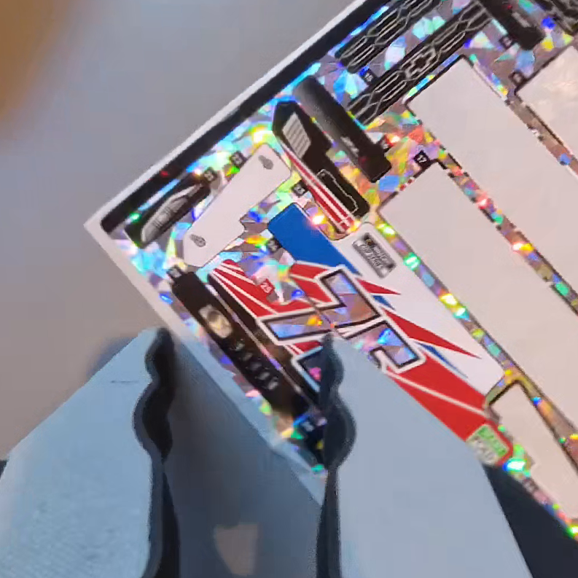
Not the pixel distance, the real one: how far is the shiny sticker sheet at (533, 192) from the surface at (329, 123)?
2.3 inches

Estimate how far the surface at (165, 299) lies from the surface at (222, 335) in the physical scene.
0.7 inches

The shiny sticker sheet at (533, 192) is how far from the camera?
6.8 inches

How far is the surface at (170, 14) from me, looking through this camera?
6.9 inches

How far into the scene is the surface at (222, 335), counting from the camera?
6.1 inches

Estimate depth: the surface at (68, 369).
5.8 inches

